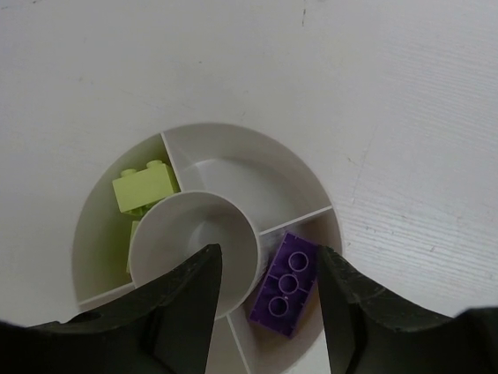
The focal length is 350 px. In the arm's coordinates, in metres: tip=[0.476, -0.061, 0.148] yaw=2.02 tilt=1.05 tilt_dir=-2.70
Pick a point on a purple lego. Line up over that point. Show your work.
Purple lego: pixel (290, 280)
Going straight down, the gripper lands at: (267, 253)
Offset right in the image ≈ 0.013 m
Offset up in the image ≈ -0.015 m
Image right, in the arm's axes = (cos(yaw), sin(yaw)) = (cos(2.02), sin(2.02)) = (-0.434, 0.901)
Image up, in the arm's axes = (-sin(yaw), cos(yaw)) = (-0.901, -0.434)
Move = offset right × image right + offset up × image up = 0.013 × (-0.434, 0.901) + (-0.015) × (-0.901, -0.434) = (0.008, 0.018) m
New position = tip + move = (0.476, -0.061) + (0.008, 0.018) = (0.484, -0.043) m
Distance to move = √(0.008² + 0.018²) = 0.01970 m
Lined up before moving (within 0.02 m)? 0.01970 < 0.02, so yes
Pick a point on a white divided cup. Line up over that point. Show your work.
White divided cup: pixel (219, 225)
Going straight down, the gripper lands at: (267, 253)
Offset right in the image ≈ -0.037 m
Offset up in the image ≈ 0.025 m
Image right, in the arm's axes = (cos(yaw), sin(yaw)) = (cos(2.02), sin(2.02)) = (-0.434, 0.901)
Image up, in the arm's axes = (-sin(yaw), cos(yaw)) = (-0.901, -0.434)
Move = offset right × image right + offset up × image up = -0.037 × (-0.434, 0.901) + 0.025 × (-0.901, -0.434) = (-0.006, -0.044) m
New position = tip + move = (0.476, -0.061) + (-0.006, -0.044) = (0.470, -0.105) m
Distance to move = √((-0.006)² + (-0.044)²) = 0.044 m
Lined up before moving (within 0.02 m)? 0.044 ≥ 0.02, so no
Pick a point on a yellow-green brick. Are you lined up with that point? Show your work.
Yellow-green brick: pixel (139, 190)
Going straight down, the gripper lands at: (267, 253)
Offset right in the image ≈ -0.073 m
Offset up in the image ≈ 0.037 m
Image right, in the arm's axes = (cos(yaw), sin(yaw)) = (cos(2.02), sin(2.02)) = (-0.434, 0.901)
Image up, in the arm's axes = (-sin(yaw), cos(yaw)) = (-0.901, -0.434)
Move = offset right × image right + offset up × image up = -0.073 × (-0.434, 0.901) + 0.037 × (-0.901, -0.434) = (-0.002, -0.082) m
New position = tip + move = (0.476, -0.061) + (-0.002, -0.082) = (0.474, -0.143) m
Distance to move = √((-0.002)² + (-0.082)²) = 0.082 m
Lined up (within 0.02 m)? 0.082 ≥ 0.02, so no
